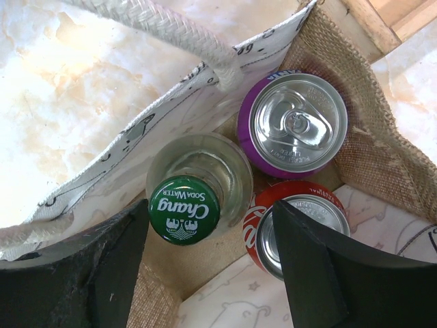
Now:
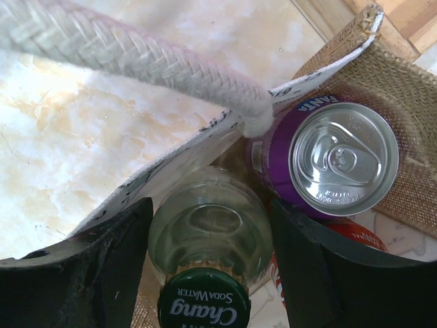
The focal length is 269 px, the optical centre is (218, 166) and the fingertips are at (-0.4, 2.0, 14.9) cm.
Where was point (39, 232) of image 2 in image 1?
[49, 188]
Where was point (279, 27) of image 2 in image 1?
[277, 15]
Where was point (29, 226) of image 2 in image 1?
[42, 181]
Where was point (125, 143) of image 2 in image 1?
[131, 113]
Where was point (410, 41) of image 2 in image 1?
[392, 29]
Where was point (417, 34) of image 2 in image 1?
[399, 23]
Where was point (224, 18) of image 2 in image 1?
[227, 4]
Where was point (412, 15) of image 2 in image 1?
[404, 9]
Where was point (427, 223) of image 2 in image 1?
[387, 191]
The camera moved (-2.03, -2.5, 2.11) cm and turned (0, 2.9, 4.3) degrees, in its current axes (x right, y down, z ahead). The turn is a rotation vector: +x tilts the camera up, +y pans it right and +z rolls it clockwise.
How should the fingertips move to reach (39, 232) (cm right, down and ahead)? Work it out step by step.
Same point in image 1: (49, 188)
Lens distortion: small
With the camera's turn undone = (49, 188) rotated by (0, -2.9, -4.3) degrees = (32, 202)
Parallax in y = 202 - 232 = -30 px
Pixels from centre = 202 - 166 = 36 px
Depth = (focal length * move down - pixels from centre * move ahead) / parallax = (269 * (-2.5) - 36 * 2.11) / (-30) = (-672.5 - 75.96) / (-30) = -748.46 / (-30) = 24.9 cm
Right of the camera ~ -16.9 cm
Down from the camera ~ 6.2 cm
From the fingertips = (right, down, depth) - fingertips = (-16.9, 6.2, 24.9) - (-0.4, 2.0, 14.9) = (-16.5, 4.2, 10.0) cm
If I closed now, would that point be between the fingertips? no
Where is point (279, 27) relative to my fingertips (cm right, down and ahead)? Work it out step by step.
Same point in image 1: (277, 15)
Lens distortion: small
With the camera's turn undone = (277, 15) rotated by (0, -2.9, -4.3) degrees = (252, 13)
Parallax in x = 252 - 279 = -27 px
Pixels from centre = 252 - 218 = 34 px
Depth = (focal length * move right - pixels from centre * move ahead) / parallax = (269 * (-2.03) - 34 * 2.11) / (-27) = (-546.07 - 71.74) / (-27) = -617.81 / (-27) = 22.9 cm
Right of the camera = (x - centre x) * depth / focal length = (279 - 218) * 22.9 / 269 = 5.2 cm
Down from the camera = (y - centre y) * depth / focal length = (27 - 166) * 22.9 / 269 = -11.8 cm
From the fingertips = (right, down, depth) - fingertips = (5.2, -11.8, 22.9) - (-0.4, 2.0, 14.9) = (5.6, -13.8, 8.0) cm
If I closed now, would that point be between the fingertips? no
